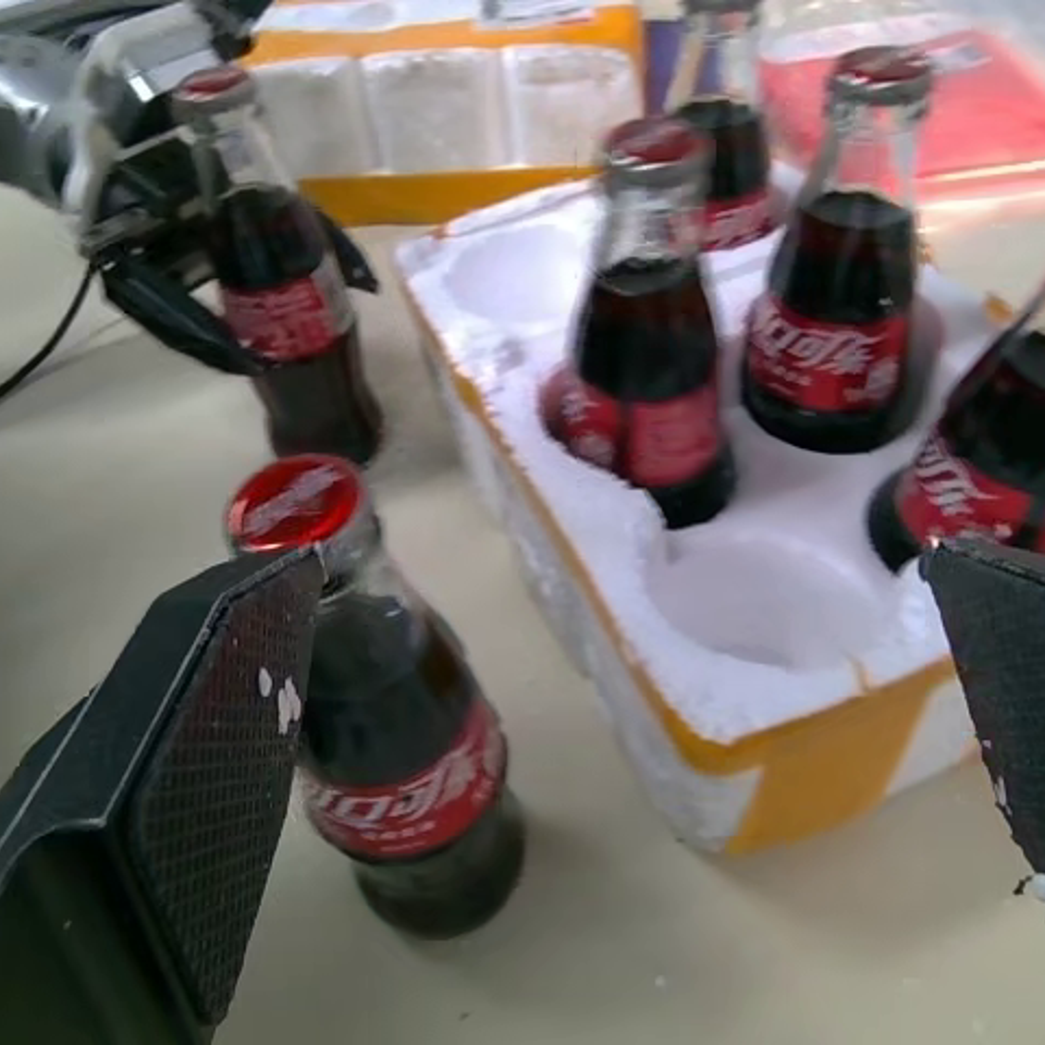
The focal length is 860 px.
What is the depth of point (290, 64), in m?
0.480
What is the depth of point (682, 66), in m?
0.331
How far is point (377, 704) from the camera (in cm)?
18.8
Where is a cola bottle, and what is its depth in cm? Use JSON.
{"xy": [286, 310], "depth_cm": 33.7}
